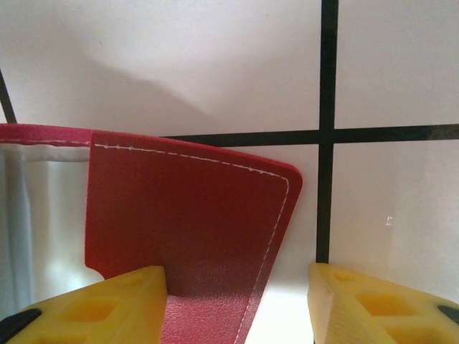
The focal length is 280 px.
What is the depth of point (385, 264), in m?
0.086
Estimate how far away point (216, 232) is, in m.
0.084
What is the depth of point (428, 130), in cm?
7.2
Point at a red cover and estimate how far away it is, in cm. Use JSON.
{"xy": [203, 211], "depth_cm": 8.2}
